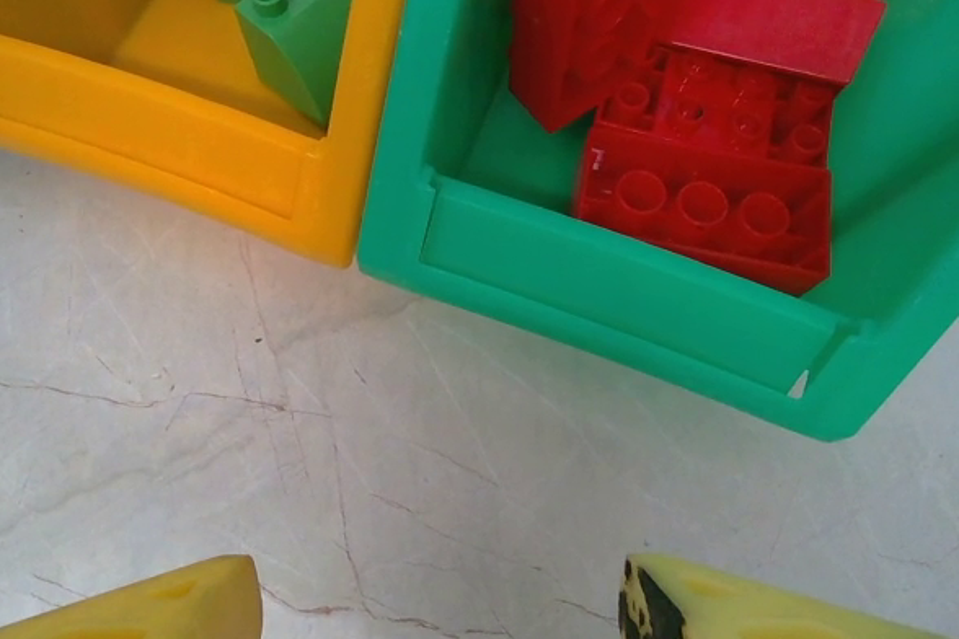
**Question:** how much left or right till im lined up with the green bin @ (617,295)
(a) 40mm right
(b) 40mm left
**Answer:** (a) 40mm right

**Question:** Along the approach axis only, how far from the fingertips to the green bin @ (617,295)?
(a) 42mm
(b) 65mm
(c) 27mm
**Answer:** (b) 65mm

